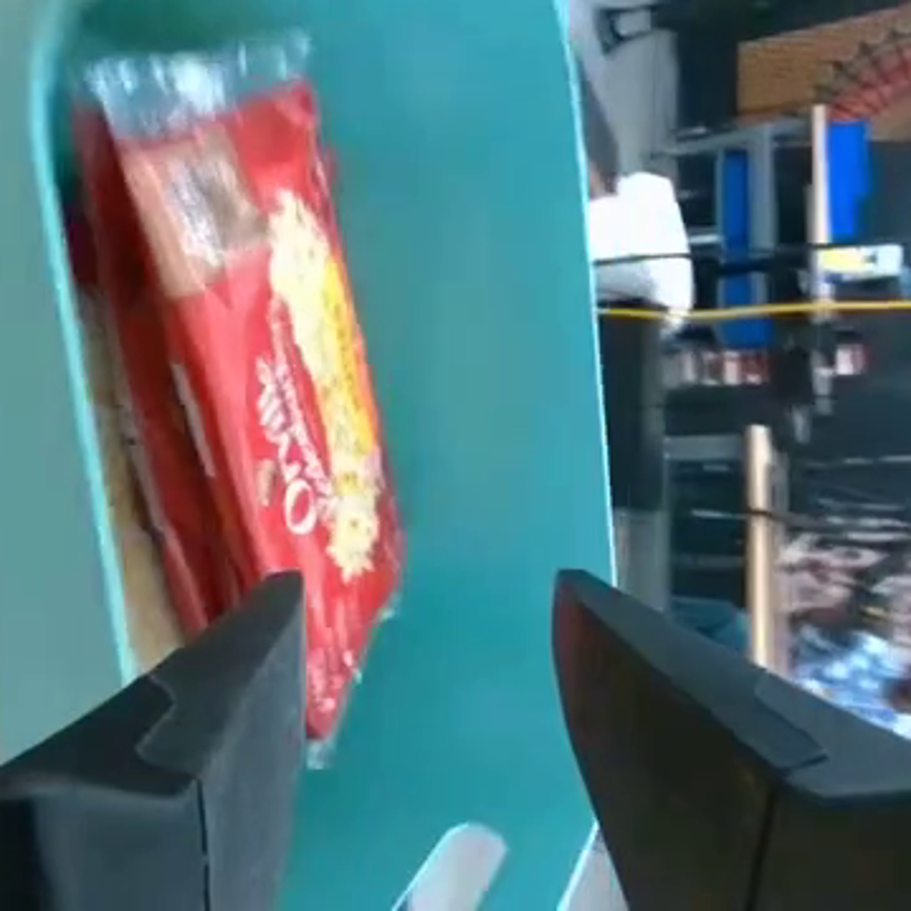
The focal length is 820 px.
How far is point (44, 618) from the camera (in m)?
0.168
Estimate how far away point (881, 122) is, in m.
3.246
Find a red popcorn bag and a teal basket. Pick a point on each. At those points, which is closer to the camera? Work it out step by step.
Red popcorn bag: pixel (211, 112), depth ≈ 17.8 cm
Teal basket: pixel (444, 74), depth ≈ 24.7 cm
Comparison: 17.8 < 24.7
Closer: red popcorn bag
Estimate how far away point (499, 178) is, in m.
0.259
